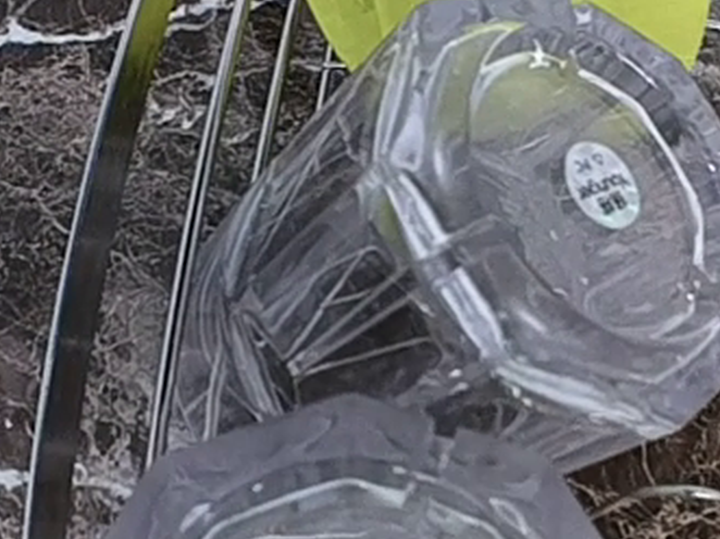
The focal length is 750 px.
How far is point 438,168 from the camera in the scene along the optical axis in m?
0.088

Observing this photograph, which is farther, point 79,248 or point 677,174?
point 79,248

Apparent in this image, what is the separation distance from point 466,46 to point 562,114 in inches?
0.62

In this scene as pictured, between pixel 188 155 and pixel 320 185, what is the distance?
0.143 meters

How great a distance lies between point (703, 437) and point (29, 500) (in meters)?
0.209

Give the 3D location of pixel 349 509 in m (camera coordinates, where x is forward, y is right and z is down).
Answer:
(0.078, -0.001, 0.026)

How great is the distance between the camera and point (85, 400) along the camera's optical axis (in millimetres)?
218

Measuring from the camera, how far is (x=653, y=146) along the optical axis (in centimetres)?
9.9

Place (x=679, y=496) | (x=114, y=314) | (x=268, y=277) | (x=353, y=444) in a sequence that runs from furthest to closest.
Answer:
(x=114, y=314) → (x=679, y=496) → (x=268, y=277) → (x=353, y=444)

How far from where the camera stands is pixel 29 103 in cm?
24.5

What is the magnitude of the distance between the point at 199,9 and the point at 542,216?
195mm

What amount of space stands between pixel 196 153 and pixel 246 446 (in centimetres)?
16.6

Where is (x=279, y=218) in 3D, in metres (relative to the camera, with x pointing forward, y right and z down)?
(0.113, -0.012, -0.008)

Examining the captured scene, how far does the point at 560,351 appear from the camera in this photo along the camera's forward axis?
87 mm

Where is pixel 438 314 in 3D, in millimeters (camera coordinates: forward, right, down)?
(86, 9, 5)

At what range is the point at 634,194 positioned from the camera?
0.097m

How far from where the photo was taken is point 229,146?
234 mm

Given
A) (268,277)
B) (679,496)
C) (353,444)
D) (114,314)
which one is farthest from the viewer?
(114,314)

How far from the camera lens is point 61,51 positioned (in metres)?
0.250

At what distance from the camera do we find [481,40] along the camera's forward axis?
9.3cm

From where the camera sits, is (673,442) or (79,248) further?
(79,248)

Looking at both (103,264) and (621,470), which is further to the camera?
(103,264)

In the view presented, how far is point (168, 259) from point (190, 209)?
1.7cm
